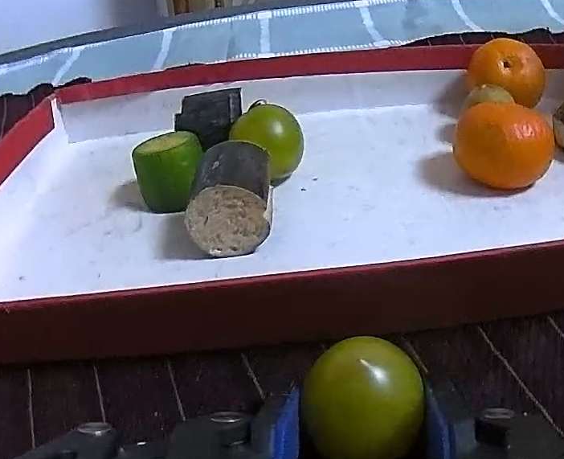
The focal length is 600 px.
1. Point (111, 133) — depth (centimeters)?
34.0 cm.
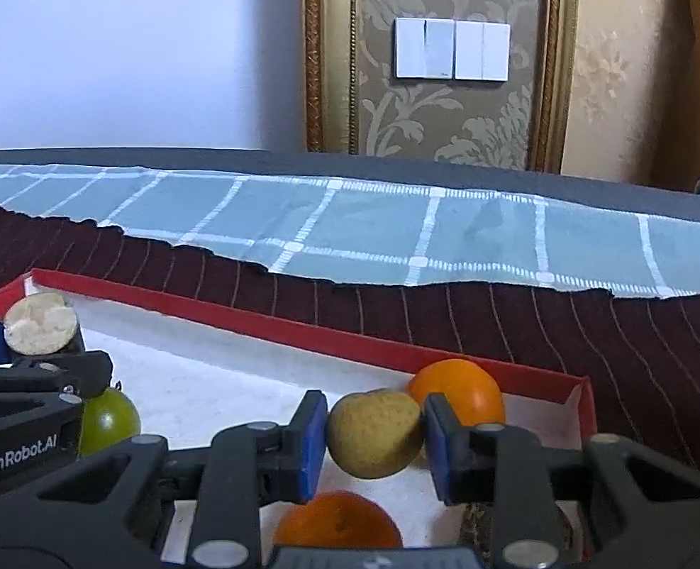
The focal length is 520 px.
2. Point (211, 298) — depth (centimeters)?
32.1 cm.
